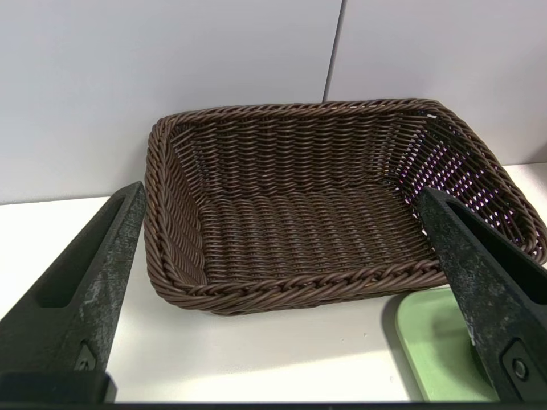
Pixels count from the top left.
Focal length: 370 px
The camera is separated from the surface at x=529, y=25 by 13.8 inches.
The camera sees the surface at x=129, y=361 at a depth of 11.4 inches.
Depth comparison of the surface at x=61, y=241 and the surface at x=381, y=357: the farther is the surface at x=61, y=241.
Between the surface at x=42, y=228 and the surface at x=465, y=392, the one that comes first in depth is the surface at x=465, y=392.
